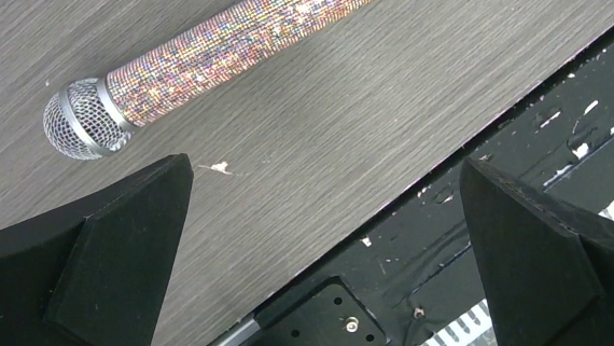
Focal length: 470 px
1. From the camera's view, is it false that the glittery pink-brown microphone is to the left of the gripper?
No.
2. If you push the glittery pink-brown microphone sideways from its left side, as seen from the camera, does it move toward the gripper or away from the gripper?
Toward the gripper.
